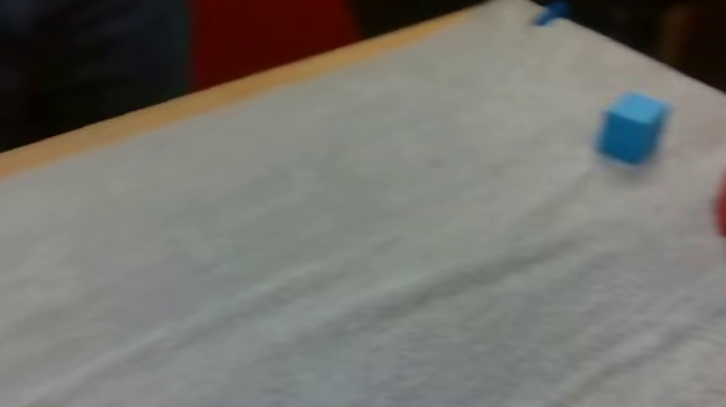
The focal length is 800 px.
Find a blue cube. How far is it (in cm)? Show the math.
Pixel: (636, 118)
Endpoints: (621, 159), (643, 96)
Span in pixels = √((643 - 621)² + (159 - 96)²) = 67 px
Real span ≈ 5.4 cm
Distance from the camera = focal length · real span / span in pixels = 800 · 5.4 / 67 = 64.5 cm
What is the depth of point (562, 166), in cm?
62.9
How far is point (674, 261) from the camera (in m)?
0.551
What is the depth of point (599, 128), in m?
0.669
